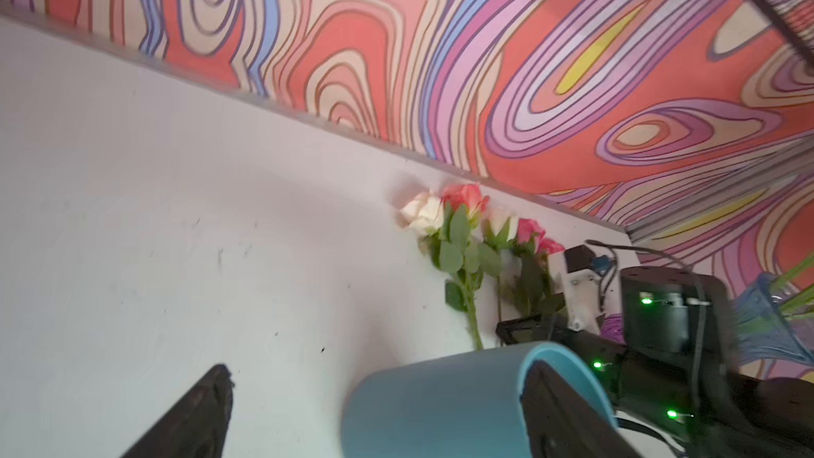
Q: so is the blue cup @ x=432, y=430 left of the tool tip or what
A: no
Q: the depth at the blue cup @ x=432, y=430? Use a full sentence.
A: The distance from the camera to the blue cup @ x=432, y=430 is 0.224 m.
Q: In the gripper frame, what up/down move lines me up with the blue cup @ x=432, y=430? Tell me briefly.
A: Move the gripper 0.143 m down.
